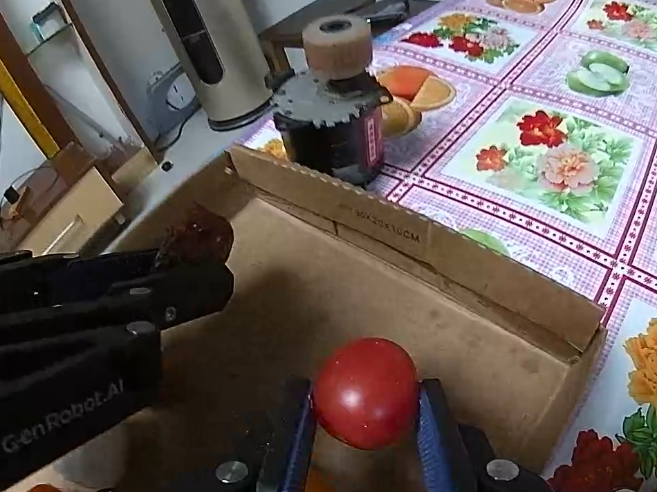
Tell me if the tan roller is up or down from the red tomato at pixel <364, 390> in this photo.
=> Up.
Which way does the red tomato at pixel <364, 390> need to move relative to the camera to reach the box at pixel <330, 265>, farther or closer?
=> Farther.
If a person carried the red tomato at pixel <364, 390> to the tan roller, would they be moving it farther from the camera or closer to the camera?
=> Farther.
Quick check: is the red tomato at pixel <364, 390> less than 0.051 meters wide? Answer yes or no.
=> Yes.
